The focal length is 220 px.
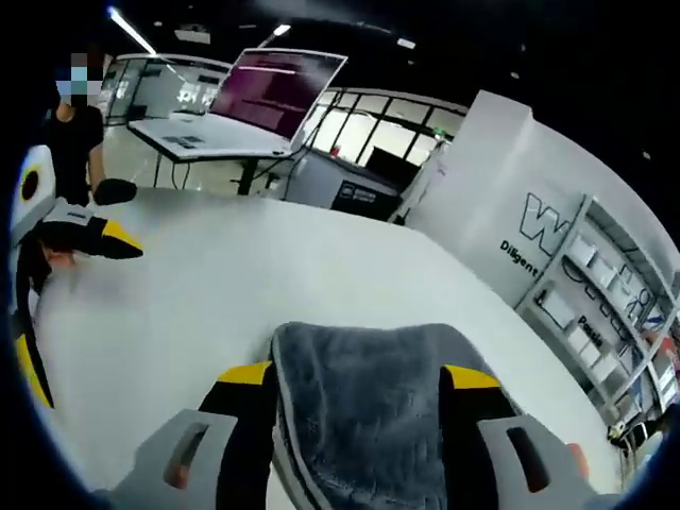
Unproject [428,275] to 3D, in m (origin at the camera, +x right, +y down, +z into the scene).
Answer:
(0.192, 0.027, 0.551)

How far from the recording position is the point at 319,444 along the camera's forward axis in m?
0.12

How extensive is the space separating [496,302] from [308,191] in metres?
2.08

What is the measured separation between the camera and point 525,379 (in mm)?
336

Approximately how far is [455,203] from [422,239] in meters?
1.80

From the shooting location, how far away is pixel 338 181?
6.652 ft

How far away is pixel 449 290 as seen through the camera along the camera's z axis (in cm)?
53.8

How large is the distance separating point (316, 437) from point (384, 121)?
15.125 ft

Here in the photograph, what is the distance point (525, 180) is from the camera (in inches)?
71.01

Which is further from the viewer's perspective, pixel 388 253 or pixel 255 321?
pixel 388 253

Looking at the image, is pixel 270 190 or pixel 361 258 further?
pixel 270 190

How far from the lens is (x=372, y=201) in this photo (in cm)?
242.0

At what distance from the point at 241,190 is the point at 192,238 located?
350mm

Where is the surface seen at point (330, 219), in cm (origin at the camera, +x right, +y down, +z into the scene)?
(-5.7, -11.7, 56.4)

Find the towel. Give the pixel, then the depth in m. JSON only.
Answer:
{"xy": [372, 404], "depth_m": 0.177}

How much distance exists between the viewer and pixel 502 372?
12.77 inches

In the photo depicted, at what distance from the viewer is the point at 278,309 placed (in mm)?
239

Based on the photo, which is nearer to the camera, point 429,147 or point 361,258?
point 361,258
